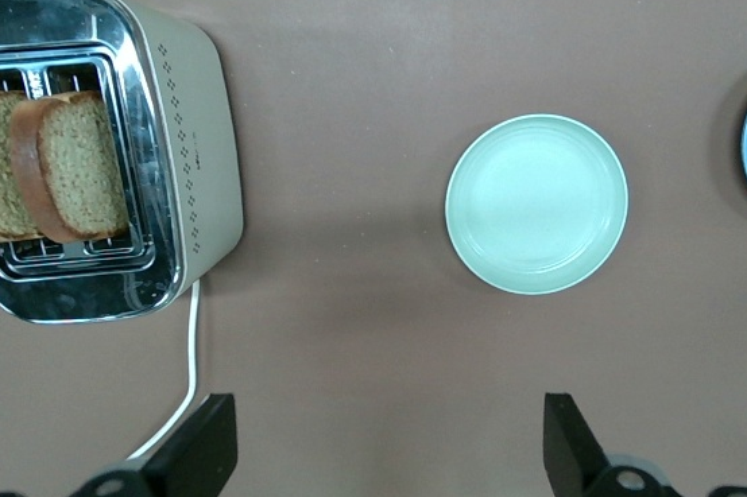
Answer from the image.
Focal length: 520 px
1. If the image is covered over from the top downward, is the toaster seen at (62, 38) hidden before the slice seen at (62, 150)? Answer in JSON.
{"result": "yes"}
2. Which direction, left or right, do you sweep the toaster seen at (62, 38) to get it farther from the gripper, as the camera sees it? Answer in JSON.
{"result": "left"}
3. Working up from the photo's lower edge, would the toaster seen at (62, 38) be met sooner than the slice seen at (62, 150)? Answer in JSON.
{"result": "no"}
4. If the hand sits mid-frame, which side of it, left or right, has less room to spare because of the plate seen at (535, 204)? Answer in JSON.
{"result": "right"}
